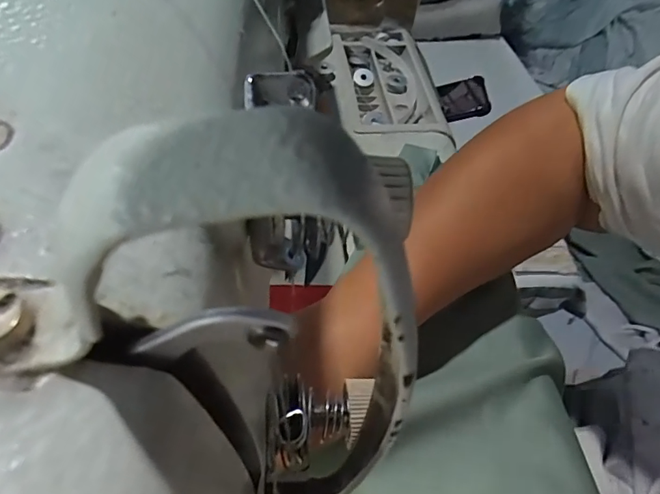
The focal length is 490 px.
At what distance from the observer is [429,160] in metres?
0.39

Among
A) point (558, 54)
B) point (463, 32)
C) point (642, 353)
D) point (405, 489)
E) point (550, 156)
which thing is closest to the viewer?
point (405, 489)

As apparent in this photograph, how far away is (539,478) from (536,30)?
7.378 ft

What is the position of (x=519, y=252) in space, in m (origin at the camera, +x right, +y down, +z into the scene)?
(0.110, 0.003, 0.286)

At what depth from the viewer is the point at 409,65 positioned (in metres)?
0.52

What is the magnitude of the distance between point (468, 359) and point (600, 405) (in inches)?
9.09

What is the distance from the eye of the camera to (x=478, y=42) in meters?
1.50

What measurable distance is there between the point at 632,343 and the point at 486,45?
3.195 ft

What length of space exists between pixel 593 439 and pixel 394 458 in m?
0.26

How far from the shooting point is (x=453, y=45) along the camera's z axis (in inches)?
59.44

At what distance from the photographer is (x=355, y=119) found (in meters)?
0.44

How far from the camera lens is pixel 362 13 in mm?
545

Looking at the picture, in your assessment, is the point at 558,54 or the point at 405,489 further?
the point at 558,54

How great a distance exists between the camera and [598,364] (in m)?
1.14

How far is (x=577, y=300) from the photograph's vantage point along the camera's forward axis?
78.7cm

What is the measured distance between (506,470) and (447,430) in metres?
0.04

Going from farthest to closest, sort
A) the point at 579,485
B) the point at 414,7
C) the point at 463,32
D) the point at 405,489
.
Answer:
1. the point at 463,32
2. the point at 414,7
3. the point at 579,485
4. the point at 405,489

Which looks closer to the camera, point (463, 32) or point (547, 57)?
point (463, 32)

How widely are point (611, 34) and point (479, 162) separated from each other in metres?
2.05

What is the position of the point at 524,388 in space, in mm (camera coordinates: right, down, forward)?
(110, 80, 279)

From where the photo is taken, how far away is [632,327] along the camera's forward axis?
1210mm

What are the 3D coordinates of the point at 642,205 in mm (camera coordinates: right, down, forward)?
(170, -22, 269)

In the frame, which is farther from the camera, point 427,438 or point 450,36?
point 450,36
